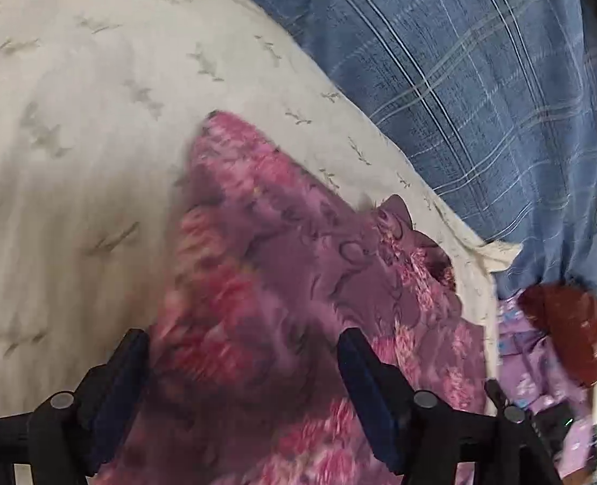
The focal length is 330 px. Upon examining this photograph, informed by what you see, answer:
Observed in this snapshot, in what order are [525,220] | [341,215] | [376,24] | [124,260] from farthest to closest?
[525,220] > [376,24] > [341,215] > [124,260]

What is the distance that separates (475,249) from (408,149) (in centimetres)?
20.5

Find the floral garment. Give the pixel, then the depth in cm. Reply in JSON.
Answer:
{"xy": [261, 325], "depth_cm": 11.9}

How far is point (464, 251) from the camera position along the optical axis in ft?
1.438

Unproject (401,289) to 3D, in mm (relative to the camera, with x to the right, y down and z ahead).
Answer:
(62, 27, 192)

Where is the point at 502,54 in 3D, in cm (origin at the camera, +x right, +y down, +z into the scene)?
(23.4, -20.3, 27.3)

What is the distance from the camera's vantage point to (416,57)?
0.277m

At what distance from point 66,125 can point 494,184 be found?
1.540 ft

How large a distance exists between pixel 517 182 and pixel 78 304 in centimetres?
50.6

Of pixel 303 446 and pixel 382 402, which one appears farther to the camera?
pixel 303 446

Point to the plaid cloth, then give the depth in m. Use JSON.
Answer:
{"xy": [450, 56], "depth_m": 0.276}

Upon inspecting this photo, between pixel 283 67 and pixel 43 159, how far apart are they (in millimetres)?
159

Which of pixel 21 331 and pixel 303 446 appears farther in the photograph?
pixel 303 446

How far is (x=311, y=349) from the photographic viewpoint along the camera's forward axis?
5.13 inches

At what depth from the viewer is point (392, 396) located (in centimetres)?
8.1

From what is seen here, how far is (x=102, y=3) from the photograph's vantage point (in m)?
0.115

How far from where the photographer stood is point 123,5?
0.123 m

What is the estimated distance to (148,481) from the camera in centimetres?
8.1

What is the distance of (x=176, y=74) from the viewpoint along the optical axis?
140 mm
